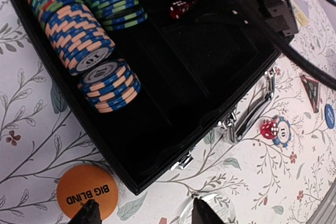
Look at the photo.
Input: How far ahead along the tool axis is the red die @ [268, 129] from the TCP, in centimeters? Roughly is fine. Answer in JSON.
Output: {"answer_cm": 11}
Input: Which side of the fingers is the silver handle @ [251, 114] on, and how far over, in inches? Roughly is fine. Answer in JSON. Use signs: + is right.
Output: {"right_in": 4}
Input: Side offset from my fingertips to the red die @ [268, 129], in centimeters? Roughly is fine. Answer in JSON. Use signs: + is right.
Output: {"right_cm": 14}
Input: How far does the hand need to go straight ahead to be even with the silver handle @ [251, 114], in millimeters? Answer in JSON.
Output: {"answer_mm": 120}
